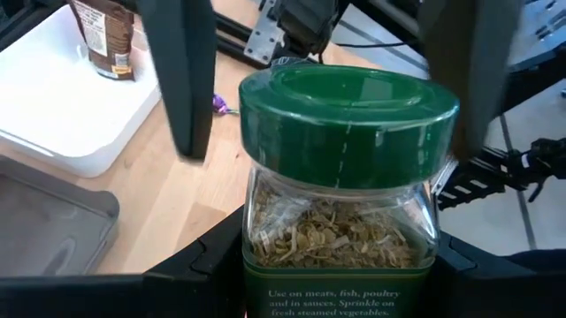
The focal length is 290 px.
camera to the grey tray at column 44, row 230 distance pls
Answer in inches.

12.5 in

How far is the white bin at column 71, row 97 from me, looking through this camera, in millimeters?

389 mm

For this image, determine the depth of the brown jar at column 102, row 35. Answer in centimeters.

36.0 cm

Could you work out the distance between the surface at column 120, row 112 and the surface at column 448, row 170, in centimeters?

59.2 cm

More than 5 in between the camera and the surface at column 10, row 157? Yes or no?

Yes

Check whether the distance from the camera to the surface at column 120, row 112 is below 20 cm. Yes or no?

No

